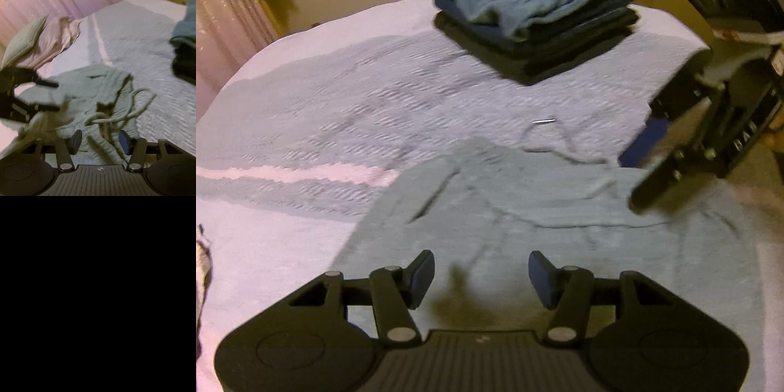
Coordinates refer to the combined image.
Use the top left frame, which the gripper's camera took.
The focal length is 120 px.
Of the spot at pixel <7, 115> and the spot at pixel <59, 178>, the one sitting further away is the spot at pixel <7, 115>.
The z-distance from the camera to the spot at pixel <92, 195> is 36mm.
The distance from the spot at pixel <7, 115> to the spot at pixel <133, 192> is 237mm.
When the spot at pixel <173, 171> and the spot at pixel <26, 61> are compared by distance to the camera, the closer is the spot at pixel <173, 171>.
